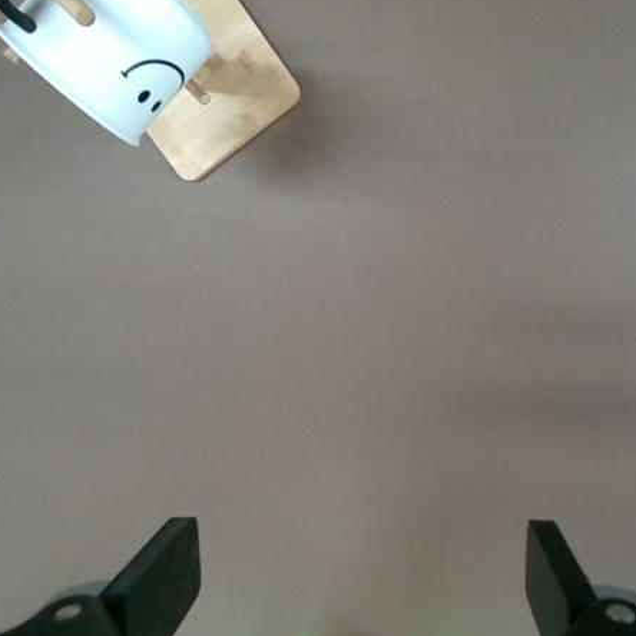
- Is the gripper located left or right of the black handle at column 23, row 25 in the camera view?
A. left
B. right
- B
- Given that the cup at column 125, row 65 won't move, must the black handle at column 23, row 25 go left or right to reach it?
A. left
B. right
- B
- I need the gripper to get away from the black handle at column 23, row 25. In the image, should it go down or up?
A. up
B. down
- B
